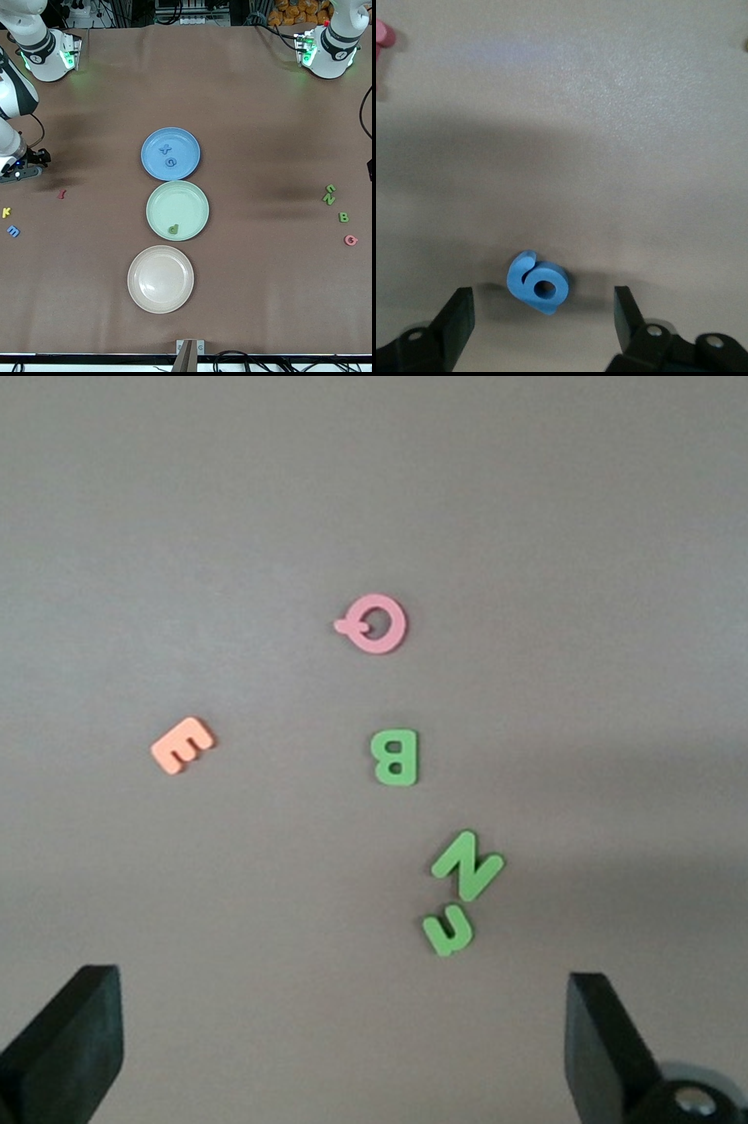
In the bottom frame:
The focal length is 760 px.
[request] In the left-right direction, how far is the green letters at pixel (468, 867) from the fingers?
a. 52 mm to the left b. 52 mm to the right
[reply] b. 52 mm to the right
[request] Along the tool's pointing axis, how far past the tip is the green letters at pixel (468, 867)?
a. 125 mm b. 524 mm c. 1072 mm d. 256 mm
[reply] d. 256 mm
